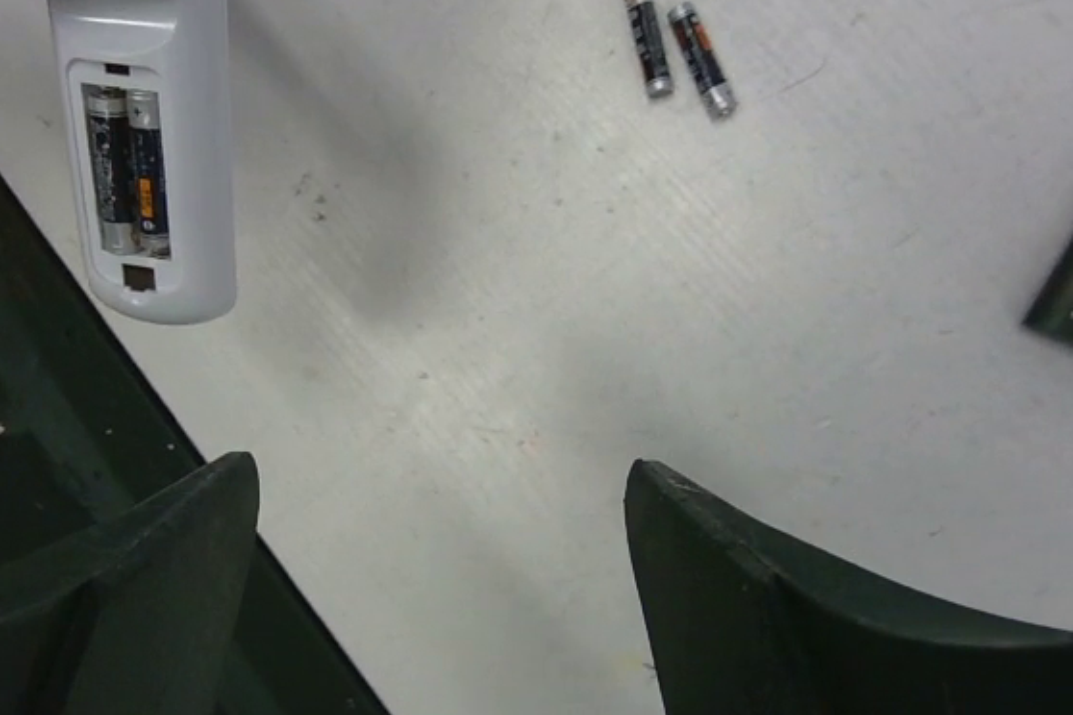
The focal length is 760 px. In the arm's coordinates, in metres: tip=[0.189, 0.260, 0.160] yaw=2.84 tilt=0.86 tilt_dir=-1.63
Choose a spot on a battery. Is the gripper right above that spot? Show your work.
Battery: pixel (685, 24)
Where the gripper would land: (550, 406)
Offset right in the picture ≈ 0.049 m
Offset up in the picture ≈ 0.141 m
Picture right, in the arm's axes = (cos(yaw), sin(yaw)) = (cos(2.84), sin(2.84)) = (-0.955, 0.297)
Picture up, in the arm's axes = (-sin(yaw), cos(yaw)) = (-0.297, -0.955)
Move = offset right * picture right + offset up * picture up = 0.049 * (-0.955, 0.297) + 0.141 * (-0.297, -0.955) = (-0.089, -0.120) m
New position = tip + move = (0.189, 0.260) + (-0.089, -0.120) = (0.100, 0.140) m
Distance to move = sqrt((-0.089)^2 + (-0.120)^2) = 0.149 m
Lined up (within 0.02 m)? 0.149 >= 0.02, so no
